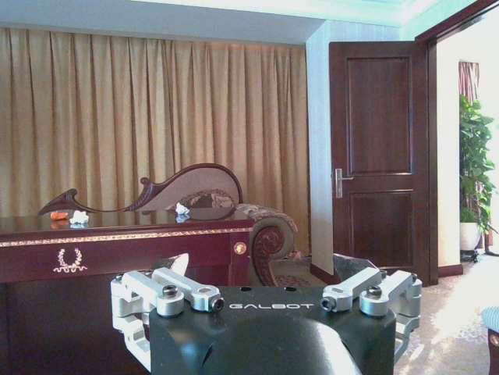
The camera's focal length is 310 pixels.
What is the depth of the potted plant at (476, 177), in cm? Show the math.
True size ≈ 147.5 cm
Endpoints: (476, 101), (477, 243)
Size in pixels = √((477 - 476)² + (243 - 101)²) = 142 px
Depth = focal length · true size / size in pixels = 310 · 147.5 / 142 = 322.0 cm
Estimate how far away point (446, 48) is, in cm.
258.4
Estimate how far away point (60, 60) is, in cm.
281.0
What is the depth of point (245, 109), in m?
3.251
